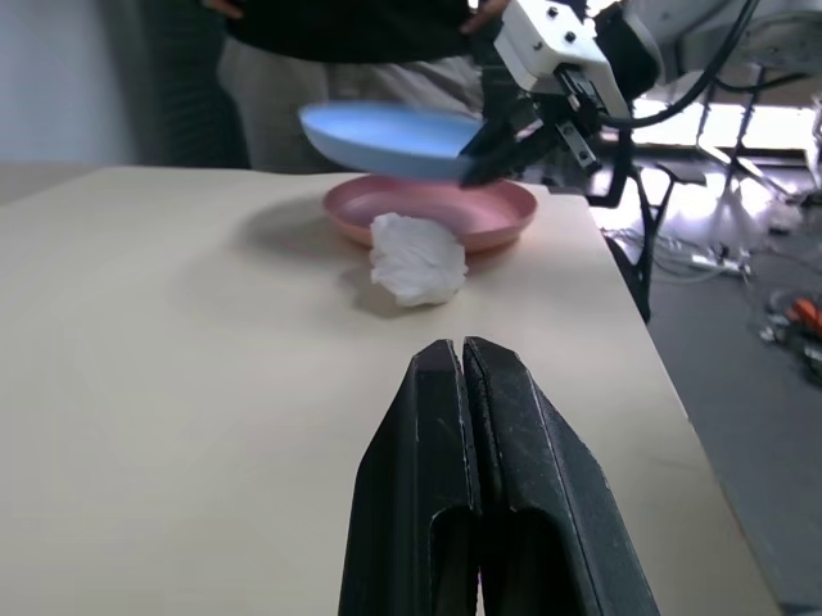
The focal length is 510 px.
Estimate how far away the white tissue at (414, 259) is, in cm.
32.4
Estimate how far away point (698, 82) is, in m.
0.287
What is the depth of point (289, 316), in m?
0.310
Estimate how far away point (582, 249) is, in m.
0.398
